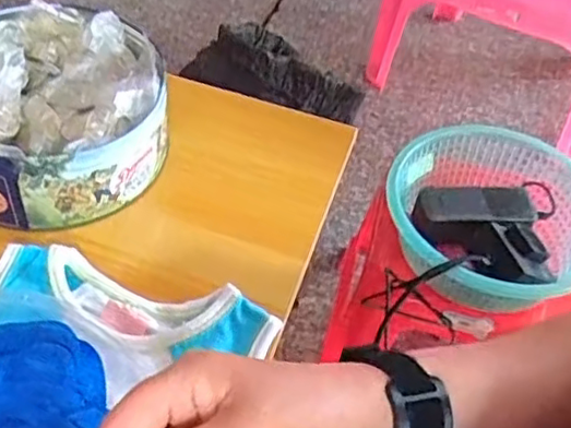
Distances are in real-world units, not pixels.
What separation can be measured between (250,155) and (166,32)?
905 mm

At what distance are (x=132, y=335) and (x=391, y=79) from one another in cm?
103.4

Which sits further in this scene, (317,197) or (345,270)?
(345,270)

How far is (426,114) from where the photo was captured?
1341 millimetres

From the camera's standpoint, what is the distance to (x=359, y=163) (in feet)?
4.053

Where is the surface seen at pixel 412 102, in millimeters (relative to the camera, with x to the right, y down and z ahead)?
(248, -220, 1357)

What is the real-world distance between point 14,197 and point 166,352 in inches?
6.08

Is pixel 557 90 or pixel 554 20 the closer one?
pixel 554 20

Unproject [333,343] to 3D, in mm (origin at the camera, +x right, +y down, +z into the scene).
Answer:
(69, 189, 1016)

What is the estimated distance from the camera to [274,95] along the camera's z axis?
981mm

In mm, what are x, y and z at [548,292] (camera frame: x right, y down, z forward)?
(259, 77, 700)

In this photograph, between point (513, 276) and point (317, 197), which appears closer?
point (317, 197)

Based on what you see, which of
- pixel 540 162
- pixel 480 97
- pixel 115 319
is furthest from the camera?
pixel 480 97

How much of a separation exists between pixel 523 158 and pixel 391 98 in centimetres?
57.0

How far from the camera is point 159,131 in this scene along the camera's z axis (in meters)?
0.515

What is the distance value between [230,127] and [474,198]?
0.342m

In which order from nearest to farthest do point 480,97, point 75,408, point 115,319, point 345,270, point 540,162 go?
point 75,408 < point 115,319 < point 540,162 < point 345,270 < point 480,97

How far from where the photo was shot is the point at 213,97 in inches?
24.06

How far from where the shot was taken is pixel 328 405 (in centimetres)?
32.1

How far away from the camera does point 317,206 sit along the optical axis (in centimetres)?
54.3

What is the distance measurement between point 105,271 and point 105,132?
9.9 centimetres

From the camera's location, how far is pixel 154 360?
44.1 cm

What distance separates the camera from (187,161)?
0.563 metres
